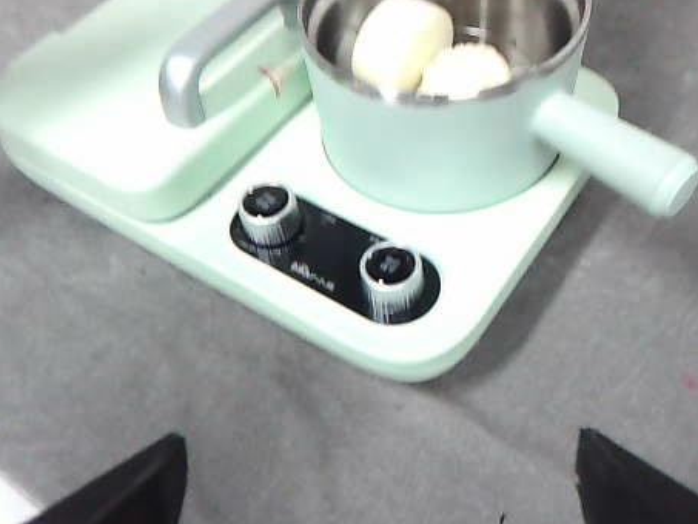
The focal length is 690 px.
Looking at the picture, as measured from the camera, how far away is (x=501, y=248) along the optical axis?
38.2cm

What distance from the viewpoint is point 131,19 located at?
0.49 meters

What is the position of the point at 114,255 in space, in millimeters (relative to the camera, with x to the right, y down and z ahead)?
(-160, -4, 484)

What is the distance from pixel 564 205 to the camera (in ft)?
1.33

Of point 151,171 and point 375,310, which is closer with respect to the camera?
point 375,310

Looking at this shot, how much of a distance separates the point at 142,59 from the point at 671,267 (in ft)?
1.19

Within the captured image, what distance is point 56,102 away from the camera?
448 mm

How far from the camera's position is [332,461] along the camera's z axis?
1.236 ft

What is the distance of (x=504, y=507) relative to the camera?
35.1 centimetres

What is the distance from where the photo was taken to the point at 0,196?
1.739ft

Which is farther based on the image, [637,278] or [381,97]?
[637,278]

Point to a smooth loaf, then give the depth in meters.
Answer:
[399, 45], 0.393 meters

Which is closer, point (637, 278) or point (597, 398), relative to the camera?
point (597, 398)

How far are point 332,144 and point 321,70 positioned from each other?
5.9cm

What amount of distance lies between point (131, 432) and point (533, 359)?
0.23 m

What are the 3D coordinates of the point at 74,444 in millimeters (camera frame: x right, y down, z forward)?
(-155, 104, 400)

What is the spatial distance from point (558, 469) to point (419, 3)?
0.878 ft

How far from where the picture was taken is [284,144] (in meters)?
0.45
